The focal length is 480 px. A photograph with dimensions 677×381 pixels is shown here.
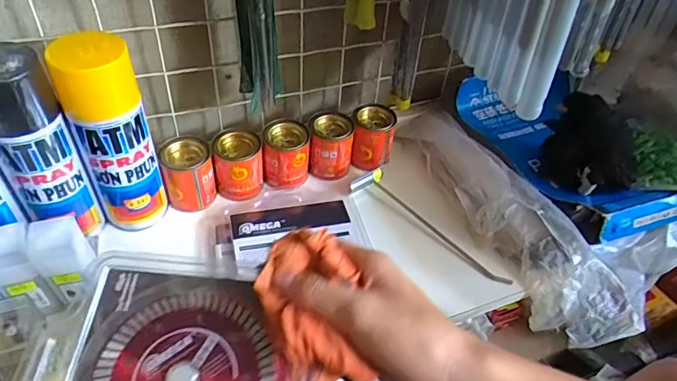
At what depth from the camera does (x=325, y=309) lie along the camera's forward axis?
0.287m

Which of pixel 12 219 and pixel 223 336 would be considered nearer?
pixel 223 336

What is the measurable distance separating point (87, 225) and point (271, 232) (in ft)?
0.627

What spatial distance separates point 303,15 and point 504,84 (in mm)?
231

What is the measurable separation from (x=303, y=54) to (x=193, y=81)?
0.447ft

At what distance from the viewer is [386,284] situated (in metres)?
0.303

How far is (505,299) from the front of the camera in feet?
1.703

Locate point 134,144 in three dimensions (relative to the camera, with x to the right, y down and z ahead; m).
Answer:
(-0.193, -0.044, 0.457)

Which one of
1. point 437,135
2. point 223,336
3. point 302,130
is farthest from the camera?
point 437,135

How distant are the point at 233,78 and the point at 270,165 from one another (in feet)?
0.372

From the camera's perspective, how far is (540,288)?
1.691 feet

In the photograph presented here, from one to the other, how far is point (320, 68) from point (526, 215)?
31.2cm

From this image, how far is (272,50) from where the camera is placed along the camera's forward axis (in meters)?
0.485

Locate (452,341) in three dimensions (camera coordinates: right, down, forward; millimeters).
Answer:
(65, 86, 274)

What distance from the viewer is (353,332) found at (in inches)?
11.14

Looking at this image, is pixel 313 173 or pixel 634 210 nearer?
pixel 634 210

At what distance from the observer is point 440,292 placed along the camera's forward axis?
52.7 centimetres

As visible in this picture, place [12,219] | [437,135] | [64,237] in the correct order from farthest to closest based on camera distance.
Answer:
[437,135], [12,219], [64,237]

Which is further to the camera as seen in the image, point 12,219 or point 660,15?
point 660,15

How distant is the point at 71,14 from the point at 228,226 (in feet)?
0.861

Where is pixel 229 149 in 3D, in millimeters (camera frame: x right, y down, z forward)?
(-125, -47, 553)

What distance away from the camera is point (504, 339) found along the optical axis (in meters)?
0.809

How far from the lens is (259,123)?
24.43 inches
